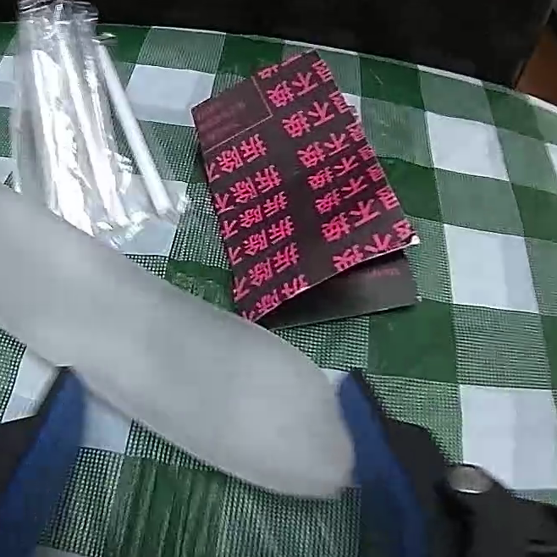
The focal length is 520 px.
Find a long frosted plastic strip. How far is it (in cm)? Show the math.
Pixel: (95, 303)
Endpoints: (94, 399), (161, 278)
Size in the image = √((161 − 94)² + (399 − 278)²) = 138 px
Physical size ≈ 3.5 cm
Distance from the camera = focal length × physical size ÷ size in the image = 520 × 3.5 ÷ 138 = 13.2 cm
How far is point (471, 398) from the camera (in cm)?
12.6
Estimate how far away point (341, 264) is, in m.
0.121
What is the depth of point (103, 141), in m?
0.171
